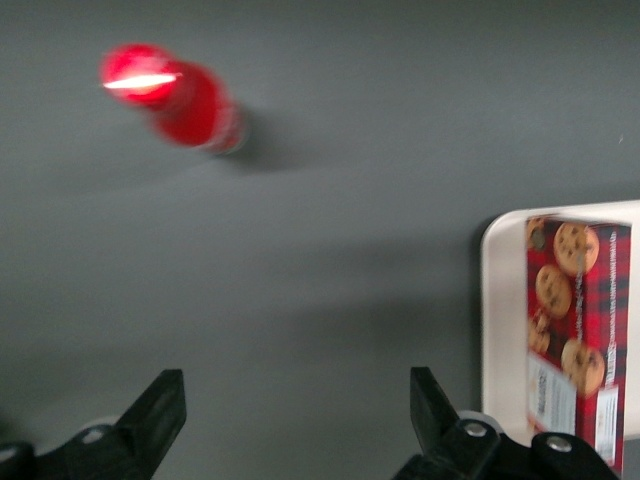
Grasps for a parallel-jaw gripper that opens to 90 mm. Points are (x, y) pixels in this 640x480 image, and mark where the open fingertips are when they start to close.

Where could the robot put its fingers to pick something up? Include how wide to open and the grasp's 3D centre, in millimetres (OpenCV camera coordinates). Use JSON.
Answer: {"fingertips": [[168, 146], [189, 42]], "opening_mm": 65, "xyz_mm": [-90, -94, 241]}

